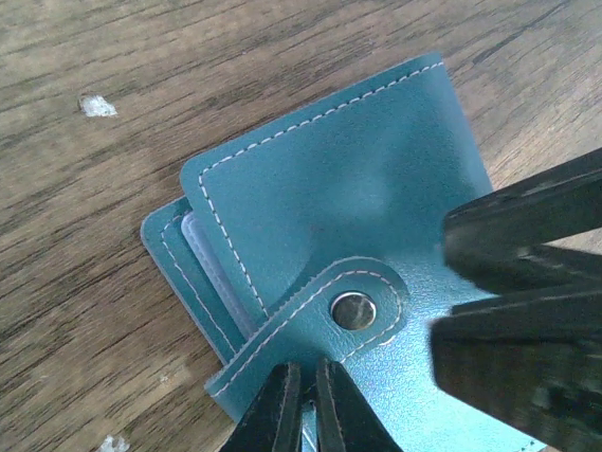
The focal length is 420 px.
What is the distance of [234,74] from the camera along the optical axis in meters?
0.103

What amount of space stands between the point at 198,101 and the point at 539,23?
13.1 centimetres

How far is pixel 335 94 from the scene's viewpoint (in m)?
0.093

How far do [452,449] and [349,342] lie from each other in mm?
41

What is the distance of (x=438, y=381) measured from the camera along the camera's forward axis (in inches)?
2.54

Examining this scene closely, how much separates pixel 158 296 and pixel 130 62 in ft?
0.173

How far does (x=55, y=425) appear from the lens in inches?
3.34

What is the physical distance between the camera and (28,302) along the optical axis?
8.4 cm

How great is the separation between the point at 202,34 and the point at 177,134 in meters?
0.026

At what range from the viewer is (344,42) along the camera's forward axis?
0.117 metres

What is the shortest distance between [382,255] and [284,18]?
0.219 feet

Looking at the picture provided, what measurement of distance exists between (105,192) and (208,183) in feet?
0.077

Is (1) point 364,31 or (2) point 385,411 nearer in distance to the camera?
(2) point 385,411

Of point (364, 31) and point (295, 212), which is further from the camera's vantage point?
point (364, 31)

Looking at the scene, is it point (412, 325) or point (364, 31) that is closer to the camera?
point (412, 325)

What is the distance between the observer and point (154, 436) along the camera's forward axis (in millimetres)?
93

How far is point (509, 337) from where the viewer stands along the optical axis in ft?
0.169

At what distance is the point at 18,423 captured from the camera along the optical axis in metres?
0.082

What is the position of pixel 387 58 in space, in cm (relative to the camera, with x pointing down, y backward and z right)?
(-4.9, -12.3, 2.6)

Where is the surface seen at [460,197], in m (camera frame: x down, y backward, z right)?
(-0.007, -0.099, 0.038)

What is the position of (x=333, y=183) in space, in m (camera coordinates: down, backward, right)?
(-0.009, -0.092, 0.007)
